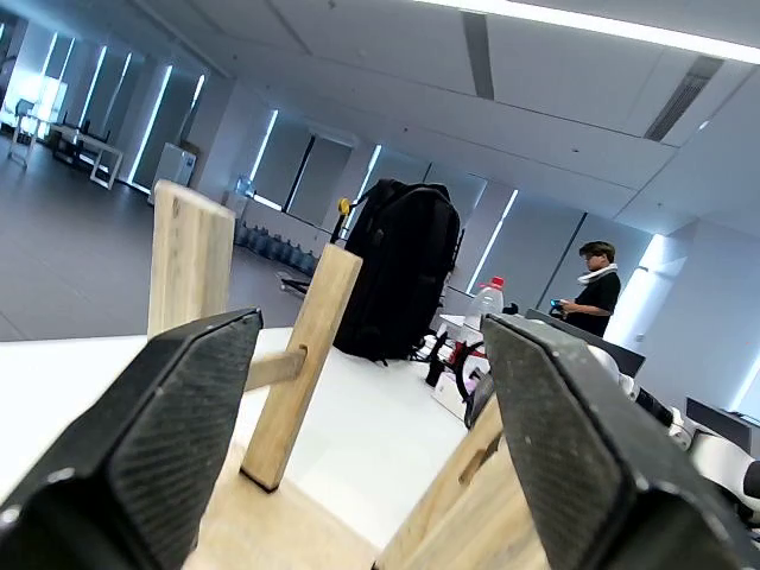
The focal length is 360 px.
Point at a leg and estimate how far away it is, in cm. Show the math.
Pixel: (323, 308)
Edge pixels: (257, 483), (343, 252)
Size in pixels = √((343 - 257)² + (483 - 252)²) = 246 px
Real size ≈ 21.6 cm
Depth = focal length · real size / size in pixels = 360 · 21.6 / 246 = 31.6 cm
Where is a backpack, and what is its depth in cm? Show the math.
Pixel: (423, 213)
Edge pixels: (382, 359), (411, 186)
Size in pixels = √((411 - 382)² + (359 - 186)²) = 175 px
Real size ≈ 40.4 cm
Depth = focal length · real size / size in pixels = 360 · 40.4 / 175 = 83.1 cm
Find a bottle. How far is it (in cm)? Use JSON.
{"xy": [489, 302], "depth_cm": 93.1}
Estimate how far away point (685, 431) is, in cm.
34.8
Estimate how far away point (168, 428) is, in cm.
6.0
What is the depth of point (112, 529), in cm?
5.0
